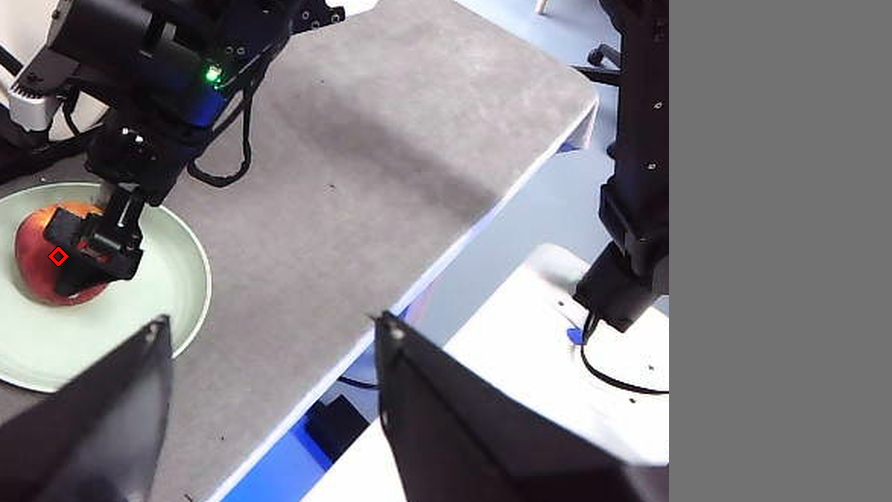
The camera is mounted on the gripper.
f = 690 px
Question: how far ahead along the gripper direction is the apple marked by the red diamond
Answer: About 0.327 meters.

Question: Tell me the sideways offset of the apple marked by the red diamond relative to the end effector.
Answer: Looks like 0.152 meters left.

